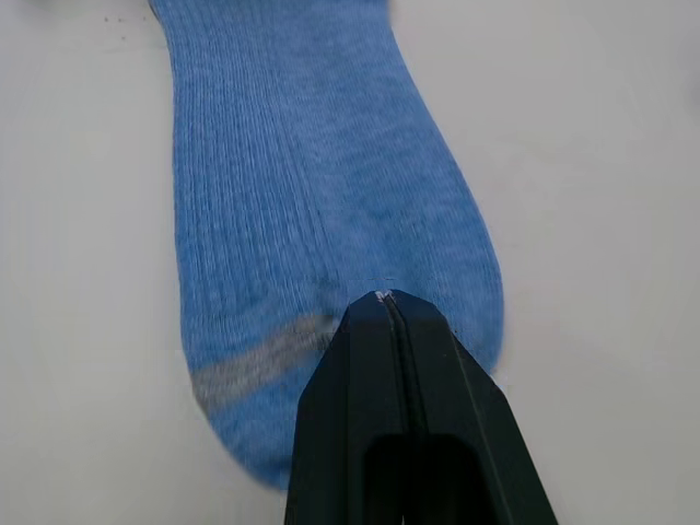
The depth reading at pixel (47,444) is 8.2cm.
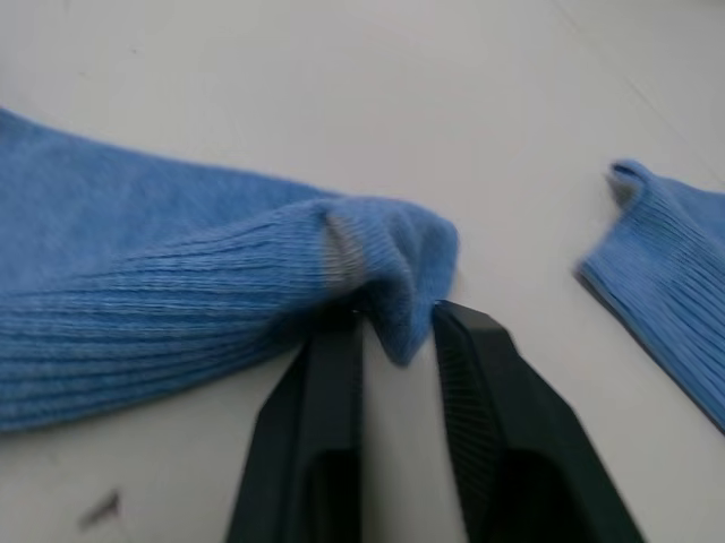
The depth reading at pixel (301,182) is 11.6cm.
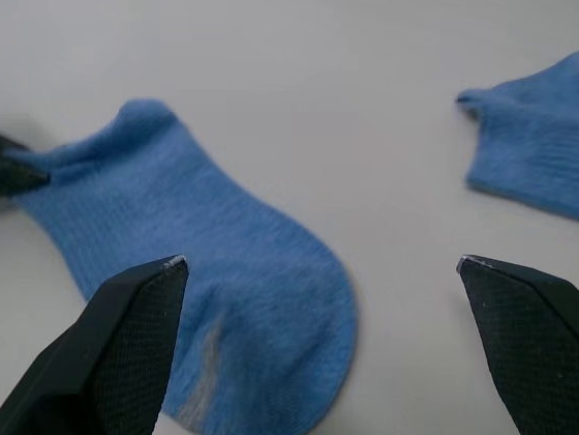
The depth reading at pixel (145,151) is 19.8cm.
